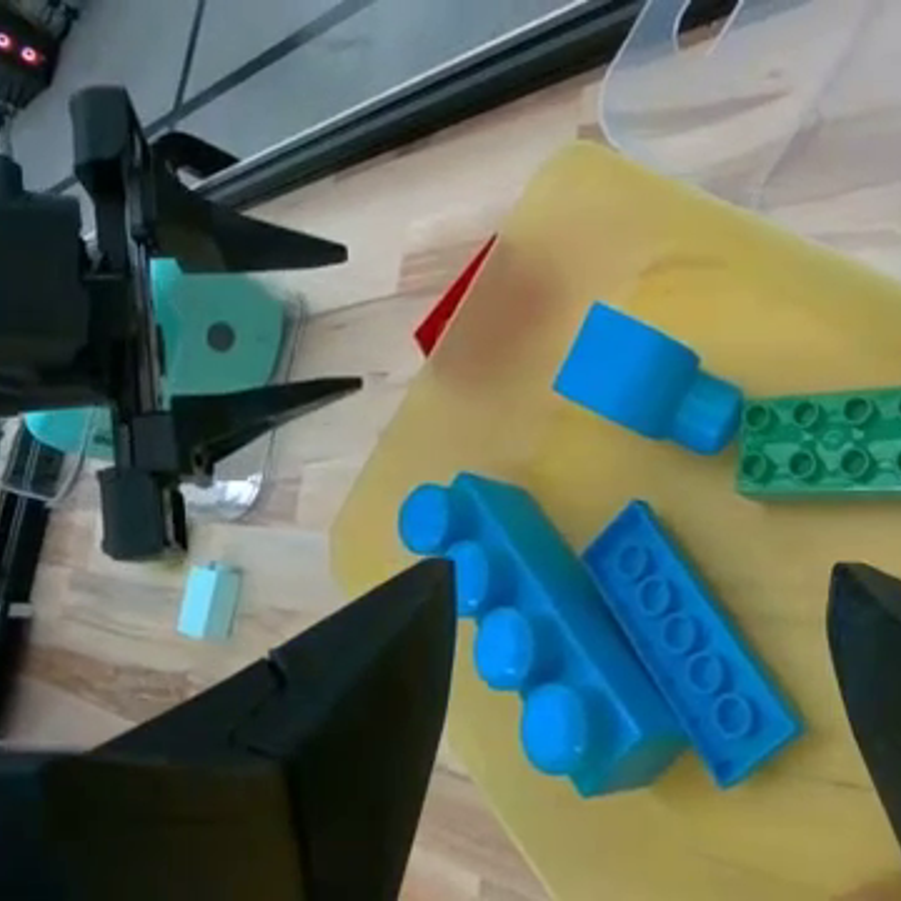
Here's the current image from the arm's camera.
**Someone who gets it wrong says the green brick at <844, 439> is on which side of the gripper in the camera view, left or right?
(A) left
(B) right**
A

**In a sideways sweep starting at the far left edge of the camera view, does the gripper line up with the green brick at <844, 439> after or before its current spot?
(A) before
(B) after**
B

